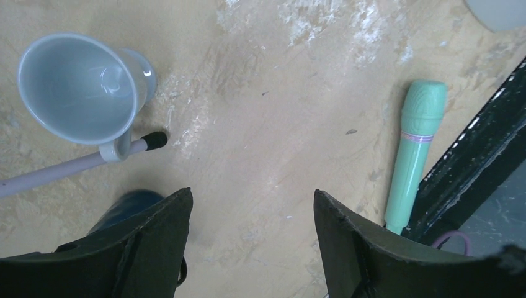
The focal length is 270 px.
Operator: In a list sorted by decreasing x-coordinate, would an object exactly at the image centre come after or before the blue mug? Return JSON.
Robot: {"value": "before"}
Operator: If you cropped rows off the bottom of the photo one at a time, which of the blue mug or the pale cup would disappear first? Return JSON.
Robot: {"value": "the blue mug"}
